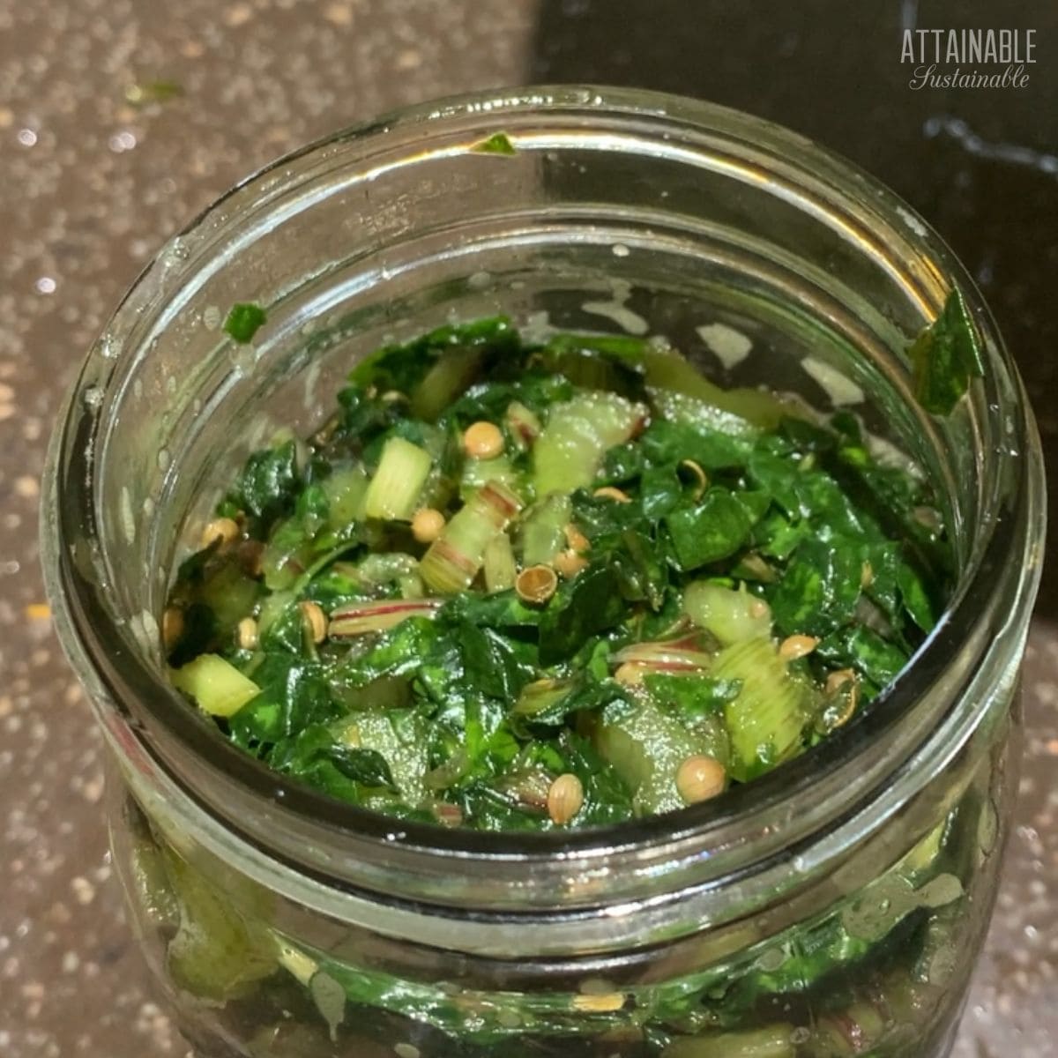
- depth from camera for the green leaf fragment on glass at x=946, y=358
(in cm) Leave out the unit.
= 18.7
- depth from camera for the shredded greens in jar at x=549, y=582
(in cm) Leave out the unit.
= 20.4
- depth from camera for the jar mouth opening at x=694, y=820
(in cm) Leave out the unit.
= 16.1
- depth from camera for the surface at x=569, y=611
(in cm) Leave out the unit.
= 20.1
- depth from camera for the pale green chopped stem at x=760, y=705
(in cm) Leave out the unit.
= 19.7
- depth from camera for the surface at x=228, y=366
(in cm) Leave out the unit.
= 21.0
